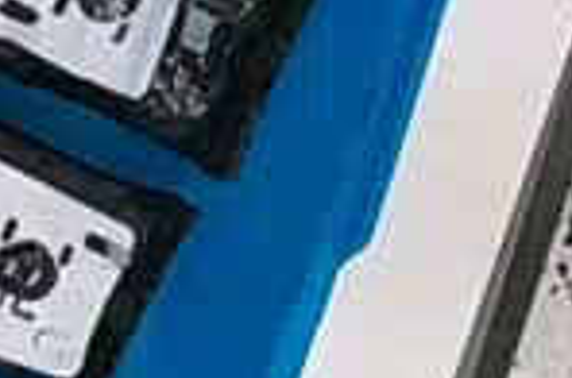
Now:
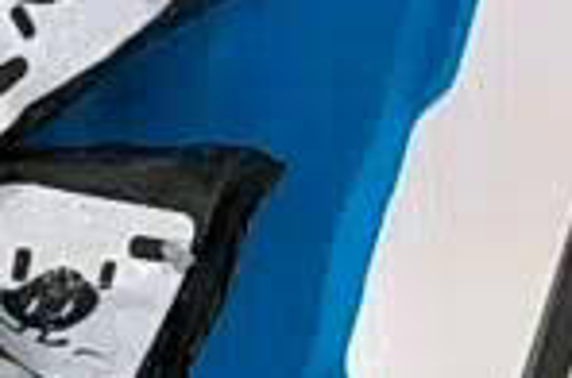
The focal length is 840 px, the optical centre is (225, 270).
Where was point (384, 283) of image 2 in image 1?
[314, 374]
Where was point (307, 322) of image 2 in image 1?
out of view
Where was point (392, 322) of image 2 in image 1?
out of view
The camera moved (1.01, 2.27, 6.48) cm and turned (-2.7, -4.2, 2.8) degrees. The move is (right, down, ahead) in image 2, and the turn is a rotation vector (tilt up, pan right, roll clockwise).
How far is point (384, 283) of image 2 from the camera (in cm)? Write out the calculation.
Same point in image 1: (314, 374)
Lens distortion: small
Corrected for the turn = (314, 374) rotated by (2.7, 4.2, -2.8) degrees = (380, 329)
Disparity in y = 329 - 283 = 46 px
Pixels from centre = 329 - 270 = 59 px
Depth = (focal length * move down - pixels from centre * move ahead) / disparity = (840 * 2.27 - 59 * 6.48) / 46 = (1906.8 - 382.32) / 46 = 1524.48 / 46 = 33.1 cm
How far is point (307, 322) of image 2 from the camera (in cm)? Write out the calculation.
Same point in image 1: out of view, so can't triangulate
Depth ≈ 23.1 cm
